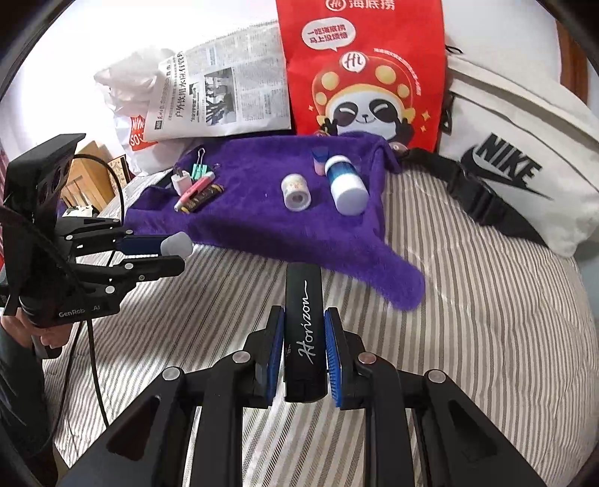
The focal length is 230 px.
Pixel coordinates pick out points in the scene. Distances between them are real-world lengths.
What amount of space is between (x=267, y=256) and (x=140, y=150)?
0.41 metres

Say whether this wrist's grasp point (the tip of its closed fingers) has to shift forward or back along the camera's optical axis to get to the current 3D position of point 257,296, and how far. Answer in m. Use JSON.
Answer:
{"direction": "forward", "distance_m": 0.059}

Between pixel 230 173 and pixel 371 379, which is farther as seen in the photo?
pixel 230 173

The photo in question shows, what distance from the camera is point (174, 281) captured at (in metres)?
0.21

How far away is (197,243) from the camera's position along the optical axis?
24.0 centimetres

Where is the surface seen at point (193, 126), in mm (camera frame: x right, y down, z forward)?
(-195, -226, 325)

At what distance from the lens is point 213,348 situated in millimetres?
160

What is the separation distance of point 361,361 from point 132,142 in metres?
0.54

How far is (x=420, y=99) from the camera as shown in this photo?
9.22 inches

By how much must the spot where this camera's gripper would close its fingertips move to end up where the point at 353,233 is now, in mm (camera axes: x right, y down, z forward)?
(35, -52, 41)

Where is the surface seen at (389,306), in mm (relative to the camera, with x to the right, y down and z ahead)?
(65, 40, 166)

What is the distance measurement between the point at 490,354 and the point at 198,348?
0.765ft

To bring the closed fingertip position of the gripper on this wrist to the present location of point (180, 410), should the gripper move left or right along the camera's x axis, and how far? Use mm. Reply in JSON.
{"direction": "left", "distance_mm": 40}

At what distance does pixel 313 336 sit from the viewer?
0.10 meters

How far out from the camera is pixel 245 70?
10.68 inches

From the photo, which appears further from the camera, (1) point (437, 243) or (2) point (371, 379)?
(1) point (437, 243)

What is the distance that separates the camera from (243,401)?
62 mm

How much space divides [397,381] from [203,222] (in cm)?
21.2

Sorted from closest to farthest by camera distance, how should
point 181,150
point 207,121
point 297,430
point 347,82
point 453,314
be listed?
point 297,430 → point 453,314 → point 347,82 → point 207,121 → point 181,150

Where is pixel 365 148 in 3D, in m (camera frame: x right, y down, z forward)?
(0.085, -0.147, 0.288)

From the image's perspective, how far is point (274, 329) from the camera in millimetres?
95

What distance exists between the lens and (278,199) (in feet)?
0.88

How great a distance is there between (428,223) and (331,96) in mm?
222

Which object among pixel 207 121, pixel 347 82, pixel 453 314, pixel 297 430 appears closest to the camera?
pixel 297 430

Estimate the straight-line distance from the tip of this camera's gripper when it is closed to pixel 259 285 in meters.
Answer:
0.08

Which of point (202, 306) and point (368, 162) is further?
point (368, 162)

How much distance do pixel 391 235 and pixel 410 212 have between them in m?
0.05
